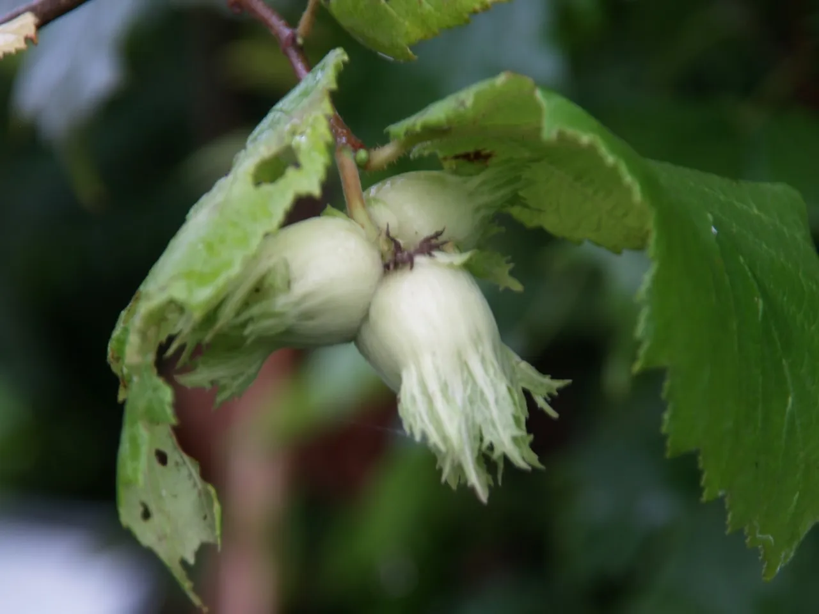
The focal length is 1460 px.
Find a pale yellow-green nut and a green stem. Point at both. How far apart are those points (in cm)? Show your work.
Pale yellow-green nut: at (452, 371), depth ≈ 19.0 cm
Green stem: at (354, 192), depth ≈ 19.8 cm
Gap in the image plane ≈ 2.7 cm
Depth gap = 19.8 − 19.0 = 0.8 cm
Straight-line distance = √(gap in the image plane² + depth gap²) = √(2.7² + 0.8²) = 2.8 cm
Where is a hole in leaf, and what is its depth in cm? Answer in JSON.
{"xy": [275, 166], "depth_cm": 19.5}
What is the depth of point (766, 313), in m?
0.199
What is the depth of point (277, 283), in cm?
18.9
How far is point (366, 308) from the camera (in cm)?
19.5
